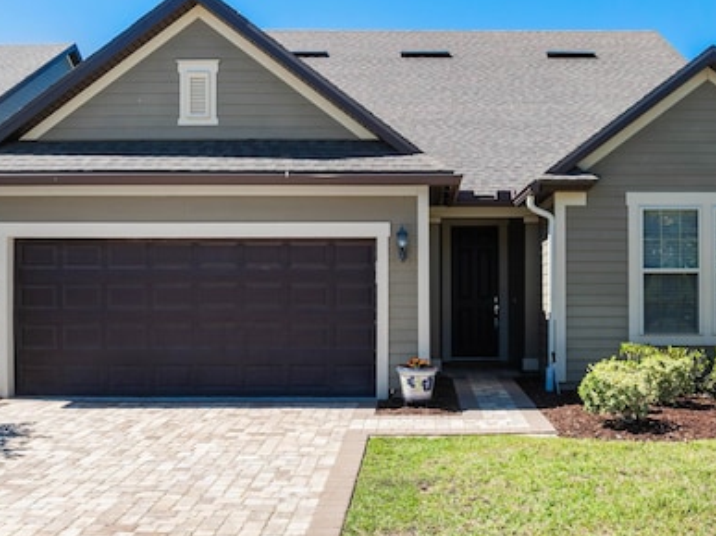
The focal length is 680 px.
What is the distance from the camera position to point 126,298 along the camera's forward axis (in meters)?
10.3

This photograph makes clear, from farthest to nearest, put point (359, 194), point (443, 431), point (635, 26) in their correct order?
point (635, 26) > point (359, 194) > point (443, 431)

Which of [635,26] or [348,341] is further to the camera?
[635,26]

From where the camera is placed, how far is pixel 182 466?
6663 mm

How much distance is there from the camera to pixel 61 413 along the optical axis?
30.7 ft

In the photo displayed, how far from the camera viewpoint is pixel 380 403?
30.7ft

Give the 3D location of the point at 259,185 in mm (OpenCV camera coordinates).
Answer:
(-1344, -1158, 9842)

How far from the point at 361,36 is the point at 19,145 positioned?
32.6 feet

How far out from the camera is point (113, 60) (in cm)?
1055

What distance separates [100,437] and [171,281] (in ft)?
9.29

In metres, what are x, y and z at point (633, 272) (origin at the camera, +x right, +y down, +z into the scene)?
(4.06, 0.07, 9.59)

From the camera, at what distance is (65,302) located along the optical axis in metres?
10.5

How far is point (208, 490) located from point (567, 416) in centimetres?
436

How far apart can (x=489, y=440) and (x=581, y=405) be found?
2132 mm

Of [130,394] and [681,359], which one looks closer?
[681,359]

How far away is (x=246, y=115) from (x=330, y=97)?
4.31ft

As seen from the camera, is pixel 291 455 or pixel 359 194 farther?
pixel 359 194

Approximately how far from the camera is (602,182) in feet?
31.6

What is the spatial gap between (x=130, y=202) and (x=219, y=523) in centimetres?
617

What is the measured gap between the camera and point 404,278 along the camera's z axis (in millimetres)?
9699

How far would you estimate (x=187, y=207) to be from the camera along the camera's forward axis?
1007 centimetres

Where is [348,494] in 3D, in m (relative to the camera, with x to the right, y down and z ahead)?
(-0.06, 1.85, 5.59)

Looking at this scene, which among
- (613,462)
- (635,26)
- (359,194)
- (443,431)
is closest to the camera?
(613,462)
